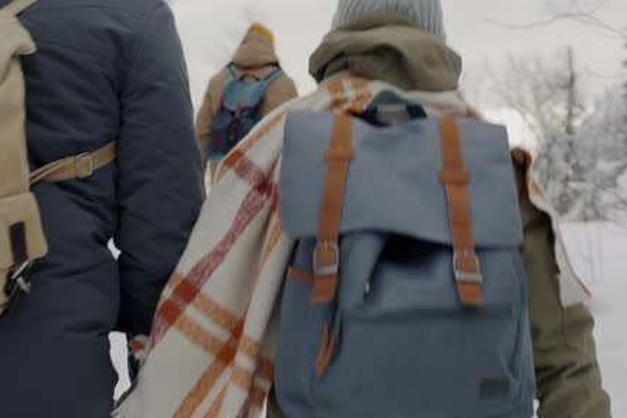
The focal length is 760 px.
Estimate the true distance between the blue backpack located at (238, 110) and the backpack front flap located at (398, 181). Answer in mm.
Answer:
2421
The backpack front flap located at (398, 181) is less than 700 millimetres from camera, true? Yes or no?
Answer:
No
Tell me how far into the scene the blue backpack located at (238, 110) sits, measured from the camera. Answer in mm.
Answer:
3313
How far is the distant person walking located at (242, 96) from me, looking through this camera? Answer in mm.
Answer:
3339
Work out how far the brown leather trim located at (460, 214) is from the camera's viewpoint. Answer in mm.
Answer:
997
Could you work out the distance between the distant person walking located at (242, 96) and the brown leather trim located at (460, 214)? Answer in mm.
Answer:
2490
